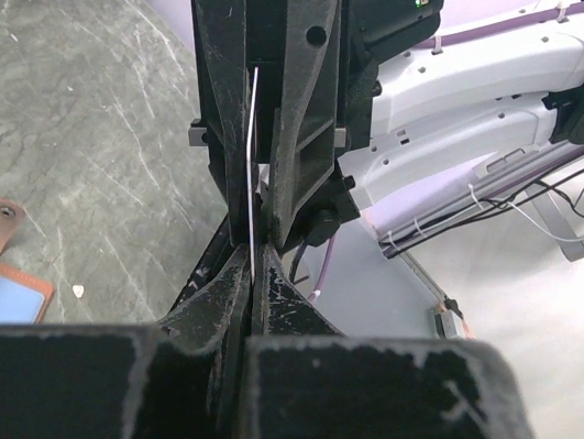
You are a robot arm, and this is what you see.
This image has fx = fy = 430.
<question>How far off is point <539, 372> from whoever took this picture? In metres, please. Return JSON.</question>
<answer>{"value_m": 1.105}</answer>
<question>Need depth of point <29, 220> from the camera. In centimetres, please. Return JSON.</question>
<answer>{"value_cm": 32.6}</answer>
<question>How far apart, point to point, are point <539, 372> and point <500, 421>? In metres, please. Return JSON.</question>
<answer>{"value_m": 1.288}</answer>
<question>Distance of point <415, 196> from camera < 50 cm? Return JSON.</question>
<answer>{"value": false}</answer>
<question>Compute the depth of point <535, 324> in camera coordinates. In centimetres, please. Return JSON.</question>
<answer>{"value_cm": 105.2}</answer>
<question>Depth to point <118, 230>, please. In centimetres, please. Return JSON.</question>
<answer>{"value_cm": 38.5}</answer>
